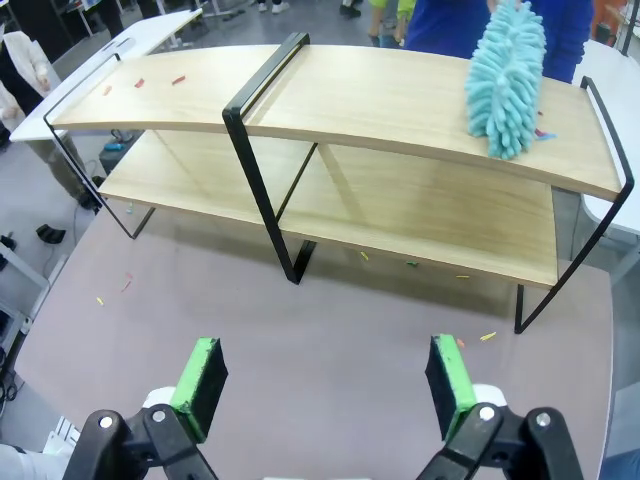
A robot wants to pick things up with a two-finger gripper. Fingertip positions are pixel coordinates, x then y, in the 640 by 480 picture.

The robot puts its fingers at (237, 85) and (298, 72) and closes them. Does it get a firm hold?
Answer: Yes

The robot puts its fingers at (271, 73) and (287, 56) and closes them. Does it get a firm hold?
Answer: No

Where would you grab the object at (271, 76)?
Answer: [[249, 75], [294, 73]]

